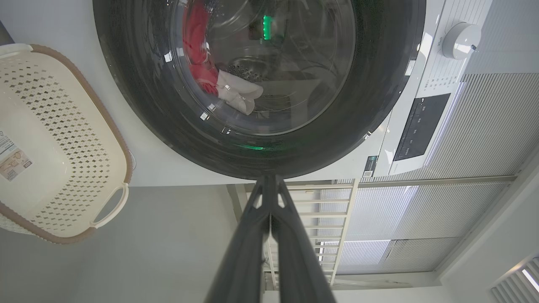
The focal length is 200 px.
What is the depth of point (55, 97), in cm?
37.2
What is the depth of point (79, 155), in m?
0.450
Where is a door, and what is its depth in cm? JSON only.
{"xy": [139, 101], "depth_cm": 35.5}
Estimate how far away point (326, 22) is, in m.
0.354
